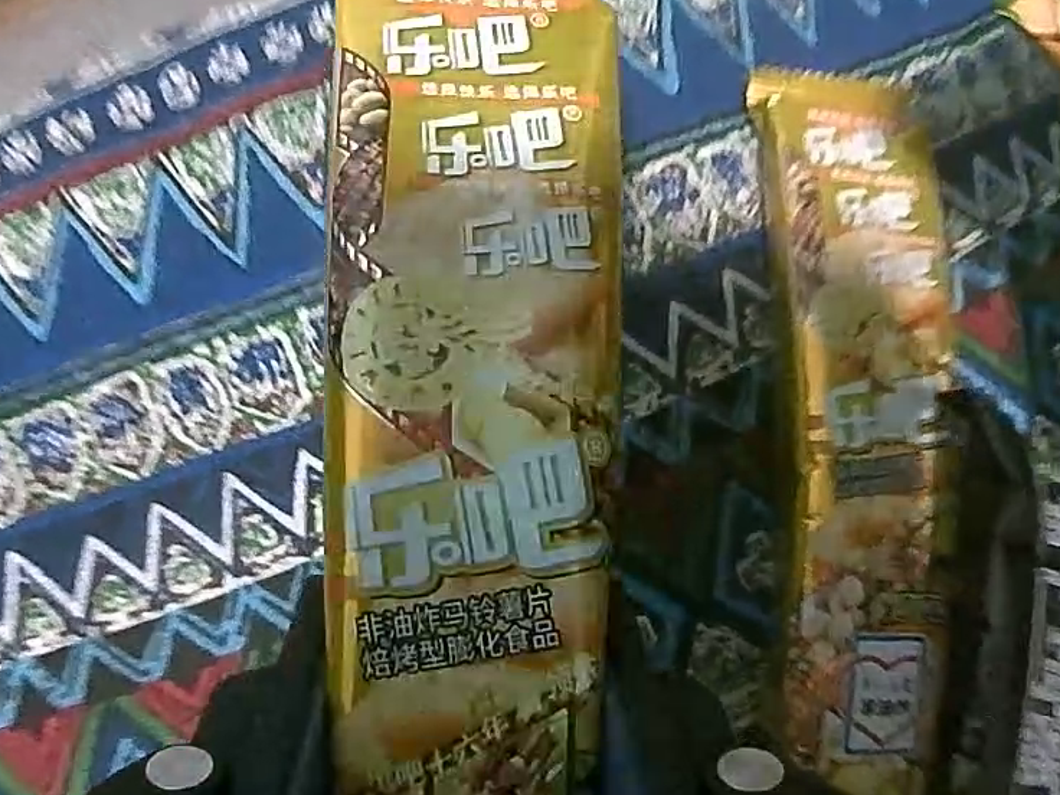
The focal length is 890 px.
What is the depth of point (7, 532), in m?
0.18
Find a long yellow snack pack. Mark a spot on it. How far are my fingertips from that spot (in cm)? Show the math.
Where the fingertips would meet: pixel (454, 602), depth ≈ 13.1 cm
Long yellow snack pack: pixel (474, 140), depth ≈ 11.2 cm
Forward = object depth − fingertip depth = 11.2 − 13.1 = -1.9 cm
Right of the fingertips ≈ 0.3 cm
Down from the fingertips ≈ -6.5 cm
Straight-line distance = √(forward² + right² + down²) = √((-1.9)² + 0.3² + (-6.5)²) = 6.8 cm
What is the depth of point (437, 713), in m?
0.09
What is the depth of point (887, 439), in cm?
16.0
